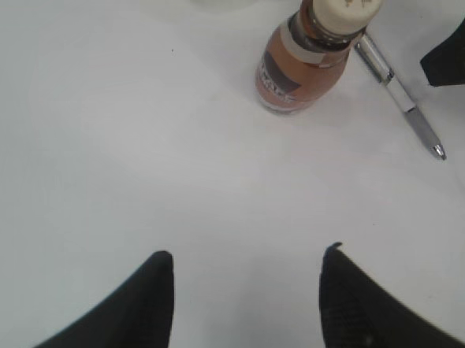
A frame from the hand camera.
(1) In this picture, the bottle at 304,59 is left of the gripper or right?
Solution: right
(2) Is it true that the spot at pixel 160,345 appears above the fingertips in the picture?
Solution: no
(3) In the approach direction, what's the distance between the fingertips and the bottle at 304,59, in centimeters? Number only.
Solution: 14.7
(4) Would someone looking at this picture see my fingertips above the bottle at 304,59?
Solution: no
